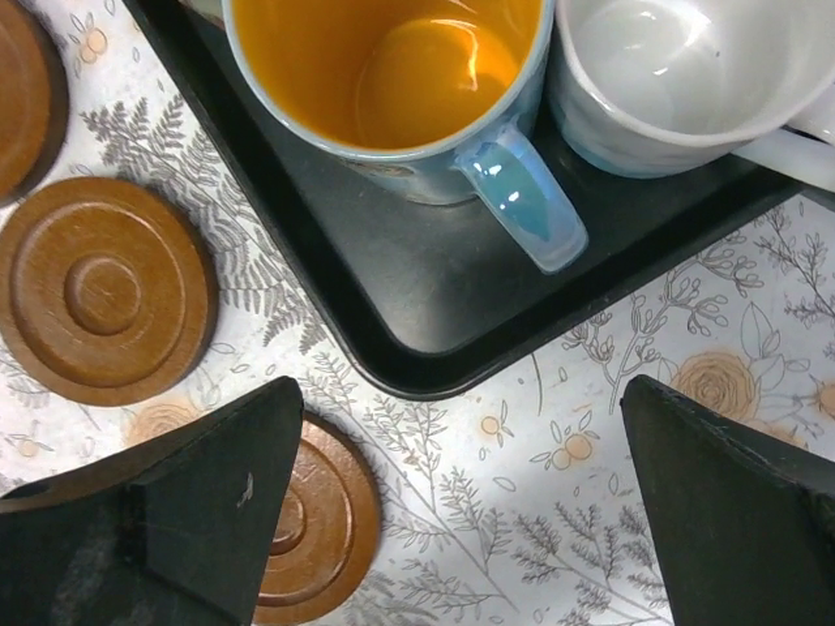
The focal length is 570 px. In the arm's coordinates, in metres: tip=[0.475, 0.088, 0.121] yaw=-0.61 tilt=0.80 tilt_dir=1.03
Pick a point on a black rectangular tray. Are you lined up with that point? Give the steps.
Black rectangular tray: at (437, 303)
Where the gripper would land if lowered vertically: (483, 341)
Gap right in the picture: about -0.021 m
Gap up in the picture: about 0.017 m
Picture right, in the arm's axes = (cos(yaw), sin(yaw)) = (cos(-0.61), sin(-0.61)) = (0.820, -0.573)
Picture up, in the arm's axes = (-sin(yaw), cos(yaw)) = (0.573, 0.820)
Move = gap right * picture right + gap up * picture up = -0.021 * (0.820, -0.573) + 0.017 * (0.573, 0.820) = (-0.007, 0.026) m
New position = tip + move = (0.475, 0.088) + (-0.007, 0.026) = (0.468, 0.114) m
Distance to move = sqrt((-0.007)^2 + 0.026^2) = 0.027 m
Lined up (within 0.02 m)? 0.027 >= 0.02, so no
